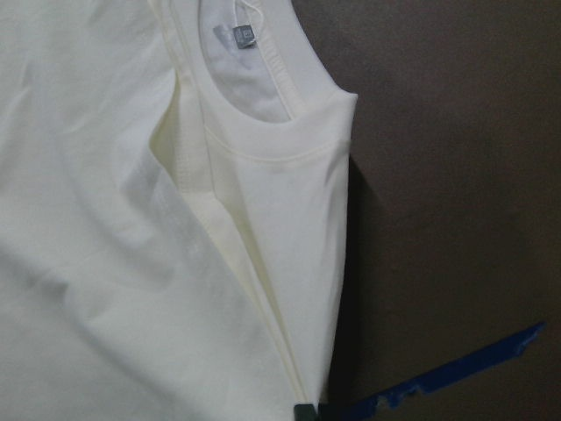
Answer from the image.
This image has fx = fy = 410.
farthest of the spot at pixel x=394, y=26 and the spot at pixel x=277, y=329:
the spot at pixel x=394, y=26
measured distance the spot at pixel x=277, y=329 to the spot at pixel x=42, y=50:
253 mm
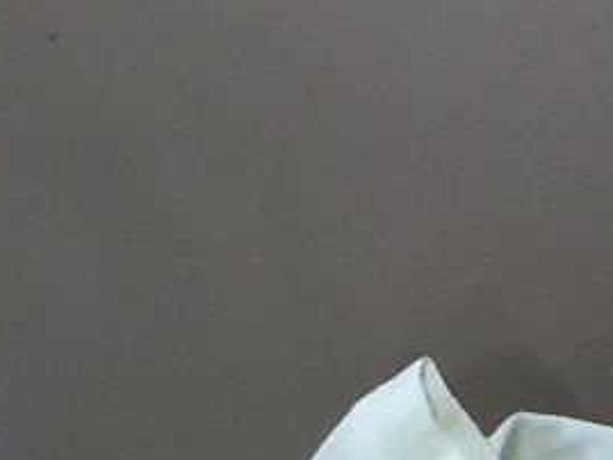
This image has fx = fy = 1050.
measured distance the spot at pixel x=447, y=12 to the spot at pixel x=71, y=55:
102 mm
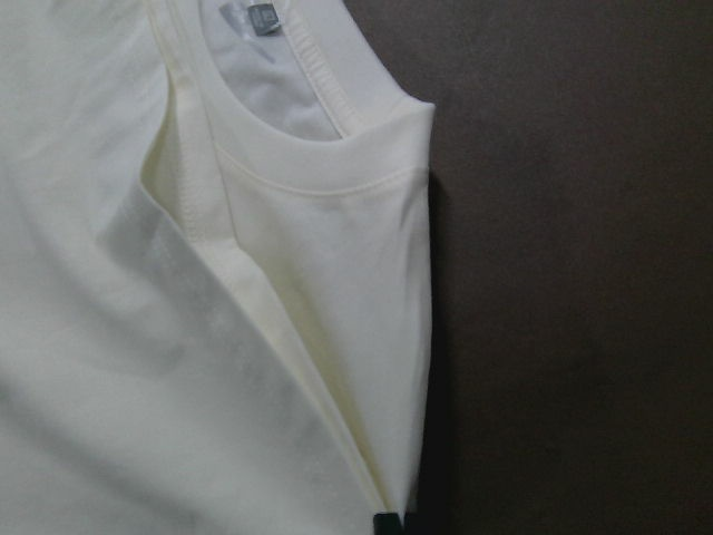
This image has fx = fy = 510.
measured distance the spot at pixel x=22, y=138 to the spot at pixel x=491, y=402:
245 mm
